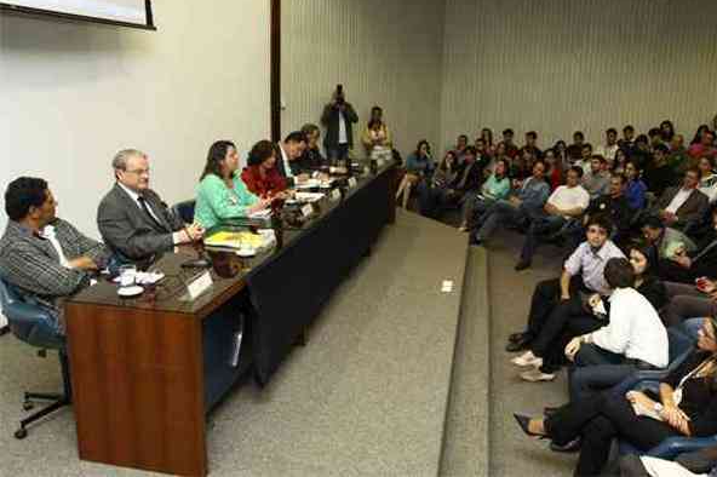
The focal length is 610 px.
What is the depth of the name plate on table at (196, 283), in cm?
228.0
